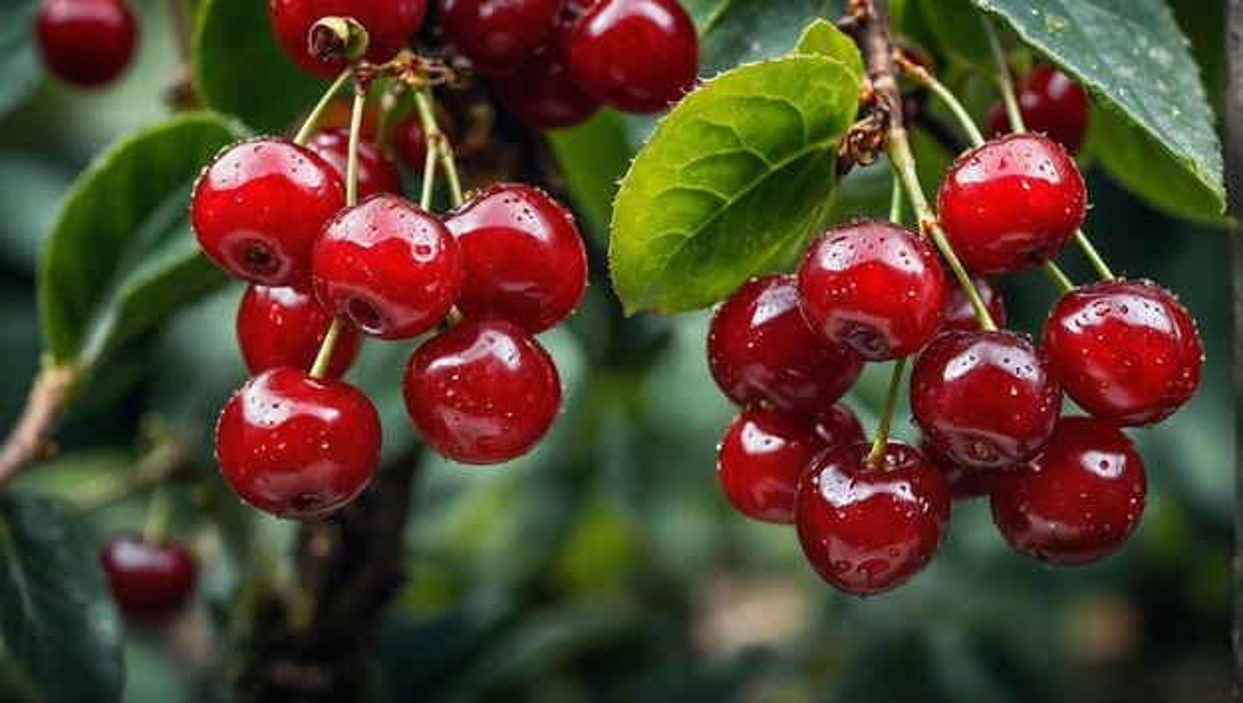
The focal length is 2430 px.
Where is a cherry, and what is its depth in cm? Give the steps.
Pixel: (298, 443)
Edge pixels: (217, 435), (378, 449)
Size in the image = √((378 - 217)² + (449 - 435)²) = 162 px
Actual size ≈ 2.2 cm
Depth = focal length × actual size / size in the image = 2430 × 2.2 / 162 = 33.0 cm
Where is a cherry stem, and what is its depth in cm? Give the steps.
Pixel: (1021, 128)
Edge pixels: (979, 16), (1103, 279)
Size in the image = √((1103 - 979)² + (279 - 16)²) = 291 px
Actual size ≈ 4.3 cm
Depth = focal length × actual size / size in the image = 2430 × 4.3 / 291 = 35.9 cm
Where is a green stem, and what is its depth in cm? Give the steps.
Pixel: (886, 418)
Edge pixels: (872, 467), (902, 358)
Size in the image = √((902 - 872)² + (467 - 358)²) = 113 px
Actual size ≈ 1.5 cm
Depth = focal length × actual size / size in the image = 2430 × 1.5 / 113 = 32.3 cm
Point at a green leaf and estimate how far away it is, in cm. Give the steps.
Pixel: (731, 183)
Edge pixels: (624, 302), (838, 62)
Size in the image = √((838 - 624)² + (302 - 62)²) = 322 px
Actual size ≈ 4.5 cm
Depth = focal length × actual size / size in the image = 2430 × 4.5 / 322 = 34.0 cm
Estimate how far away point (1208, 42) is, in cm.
42.0
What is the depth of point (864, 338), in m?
0.318
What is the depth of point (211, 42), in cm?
40.5
